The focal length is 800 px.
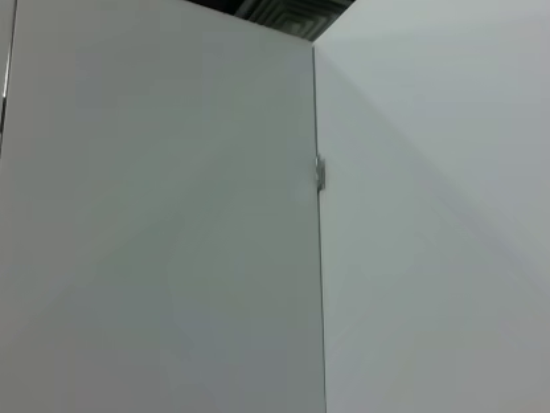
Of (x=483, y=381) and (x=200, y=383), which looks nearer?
(x=483, y=381)

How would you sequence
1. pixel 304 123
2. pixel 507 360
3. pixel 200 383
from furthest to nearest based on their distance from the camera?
pixel 304 123 → pixel 200 383 → pixel 507 360

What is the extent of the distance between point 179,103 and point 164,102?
0.78 inches

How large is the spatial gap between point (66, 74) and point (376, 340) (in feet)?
1.564

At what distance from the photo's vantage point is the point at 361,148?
1.013 meters

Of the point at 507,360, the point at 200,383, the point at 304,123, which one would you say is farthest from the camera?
the point at 304,123

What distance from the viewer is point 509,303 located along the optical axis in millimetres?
739

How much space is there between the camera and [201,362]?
895 mm

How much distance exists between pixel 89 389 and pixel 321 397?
277mm

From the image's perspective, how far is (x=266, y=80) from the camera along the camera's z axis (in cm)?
109.6

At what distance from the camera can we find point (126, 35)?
39.88 inches

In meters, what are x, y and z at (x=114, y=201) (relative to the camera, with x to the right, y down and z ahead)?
(-0.186, -0.005, 0.922)

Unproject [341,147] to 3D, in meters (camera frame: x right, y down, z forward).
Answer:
(0.087, -0.077, 1.055)

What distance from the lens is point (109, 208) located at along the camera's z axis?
0.917 m

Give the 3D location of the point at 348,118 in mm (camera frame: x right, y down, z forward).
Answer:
(96, -114, 1054)

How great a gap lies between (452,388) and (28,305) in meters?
0.442

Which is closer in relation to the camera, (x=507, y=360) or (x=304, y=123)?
(x=507, y=360)

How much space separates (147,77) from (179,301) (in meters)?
0.289

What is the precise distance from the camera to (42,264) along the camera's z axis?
857mm

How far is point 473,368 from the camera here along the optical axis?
0.762 m

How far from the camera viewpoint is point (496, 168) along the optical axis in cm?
79.3

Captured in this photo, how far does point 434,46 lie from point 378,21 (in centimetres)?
13.8
